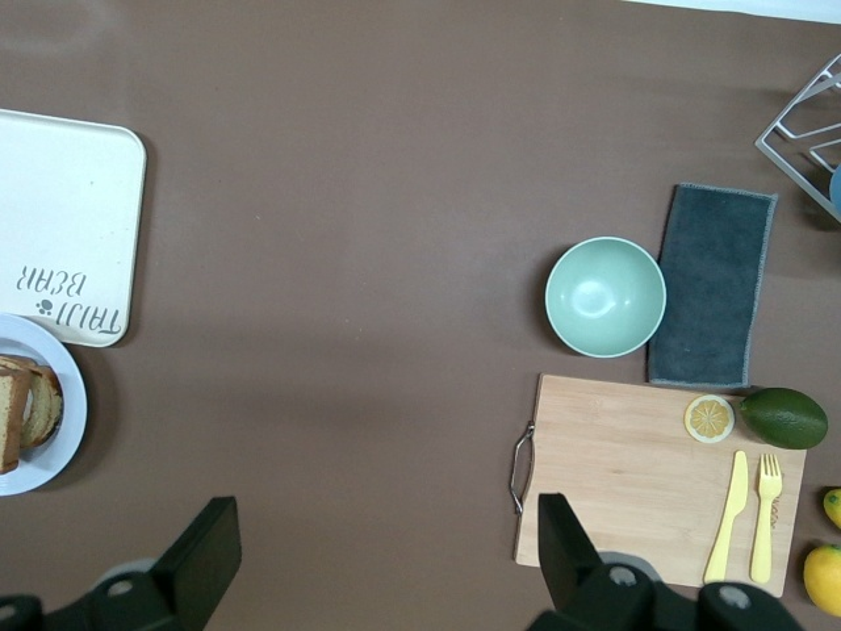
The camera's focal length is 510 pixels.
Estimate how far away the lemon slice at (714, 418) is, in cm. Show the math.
Physical span: about 5.8 cm
Edge pixels: (685, 418), (733, 418)
Span in pixels = 733 - 685 = 48 px
Distance = focal length * physical span / span in pixels = 510 * 5.8 / 48 = 61.6 cm
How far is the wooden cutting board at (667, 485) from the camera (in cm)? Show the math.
Physical span: about 32.4 cm
Edge pixels: (531, 468), (797, 502)
Span in pixels = sqrt((797 - 531)^2 + (502 - 468)^2) = 268 px
Distance = focal length * physical span / span in pixels = 510 * 32.4 / 268 = 61.7 cm
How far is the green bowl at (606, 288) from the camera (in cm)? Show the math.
Physical span: about 13.0 cm
Edge pixels: (545, 297), (665, 297)
Span in pixels = 665 - 545 = 120 px
Distance = focal length * physical span / span in pixels = 510 * 13.0 / 120 = 55.2 cm
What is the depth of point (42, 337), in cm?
59.5
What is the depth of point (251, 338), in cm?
61.5
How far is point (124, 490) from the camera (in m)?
0.629
